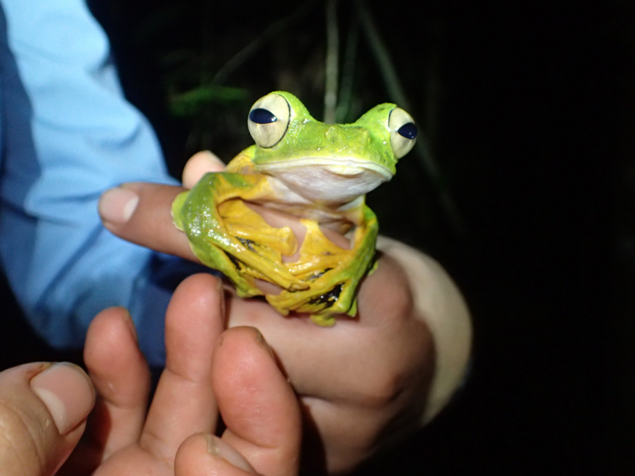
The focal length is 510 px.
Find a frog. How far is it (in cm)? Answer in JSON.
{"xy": [304, 194], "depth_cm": 13.1}
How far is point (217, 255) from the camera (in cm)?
12.8
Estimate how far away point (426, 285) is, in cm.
18.2
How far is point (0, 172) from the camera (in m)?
0.187
